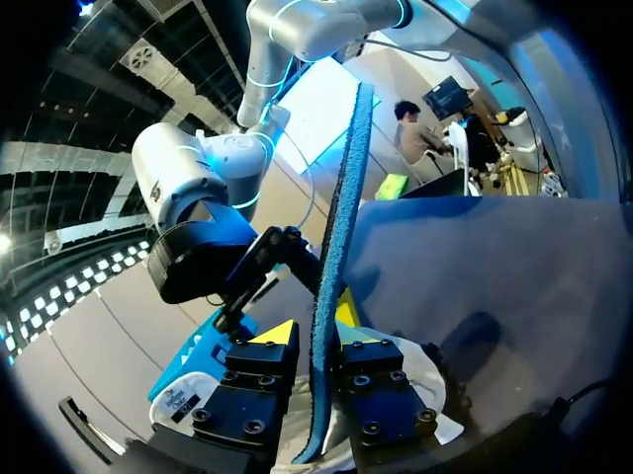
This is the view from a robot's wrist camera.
Input: Can you tell if pixel (265, 204) is closer to the camera than pixel (431, 290)?
Output: no
Input: the depth at pixel (181, 310)?
Output: It's roughly 205.1 centimeters from the lens.
Input: From the viewpoint of this shot, is pixel (472, 351) under 9 centimeters away?
Output: no
Input: Pick the nearer of pixel (179, 209) and pixel (448, 376).
Output: Pixel (448, 376) is closest.
Input: Distance from pixel (191, 320) to pixel (265, 204)?
Output: roughly 167.0 centimeters
Input: Is pixel (191, 320) more than 100 centimeters from where the picture was taken?
Output: yes
Input: Length of the straight line joining pixel (179, 209) and pixel (431, 290)?
Output: That's roughly 31.6 centimeters.
